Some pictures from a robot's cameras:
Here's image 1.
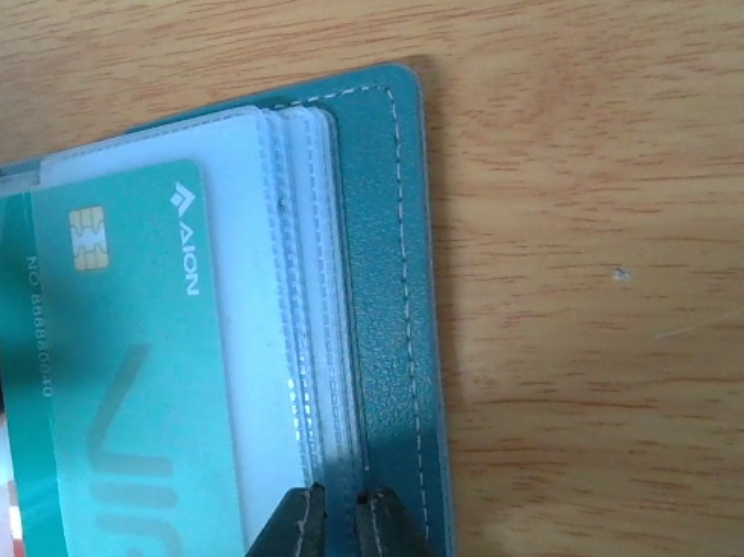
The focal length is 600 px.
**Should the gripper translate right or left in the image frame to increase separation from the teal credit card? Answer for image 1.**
right

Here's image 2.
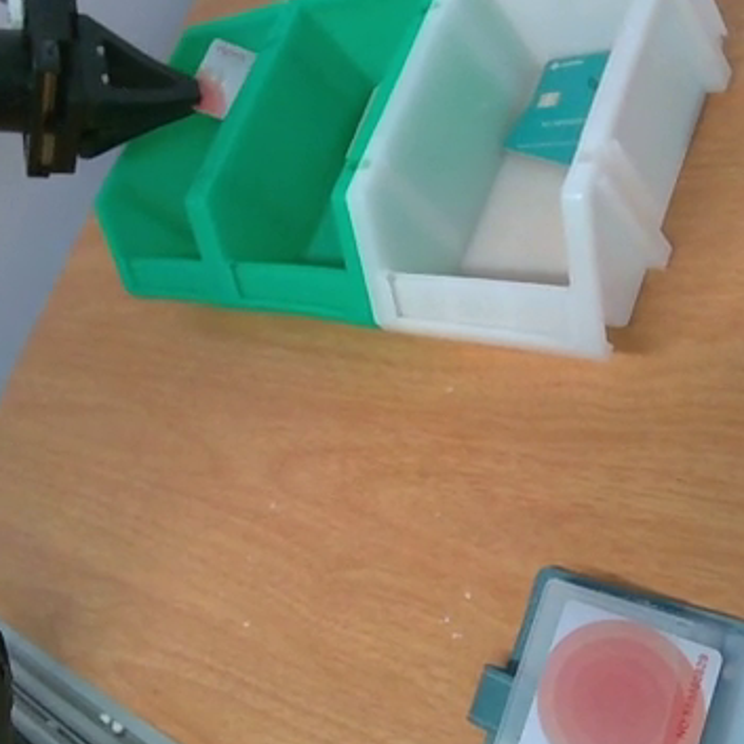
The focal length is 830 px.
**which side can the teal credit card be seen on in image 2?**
right

